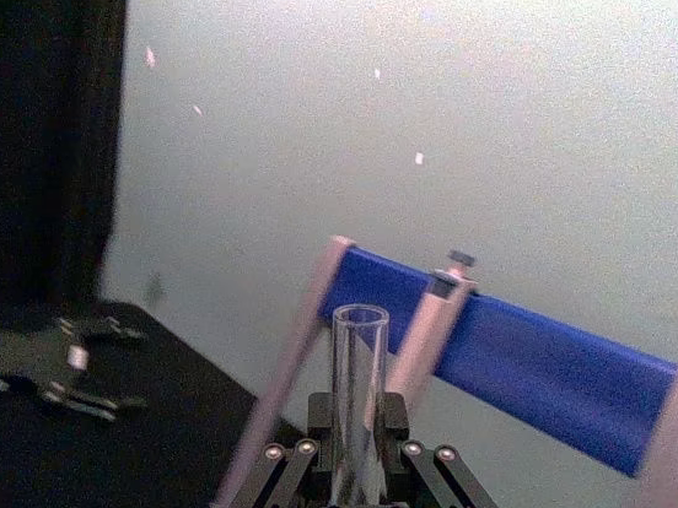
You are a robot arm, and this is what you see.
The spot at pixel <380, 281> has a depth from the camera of 403 mm.
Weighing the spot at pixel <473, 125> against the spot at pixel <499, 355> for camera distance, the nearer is the spot at pixel <499, 355>.
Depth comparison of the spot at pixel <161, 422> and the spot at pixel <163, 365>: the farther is the spot at pixel <163, 365>.
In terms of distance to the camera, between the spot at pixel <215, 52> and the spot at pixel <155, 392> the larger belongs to the spot at pixel <215, 52>.
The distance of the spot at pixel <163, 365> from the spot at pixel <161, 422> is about 148 mm.
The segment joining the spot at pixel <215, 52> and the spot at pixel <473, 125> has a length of 466 mm.
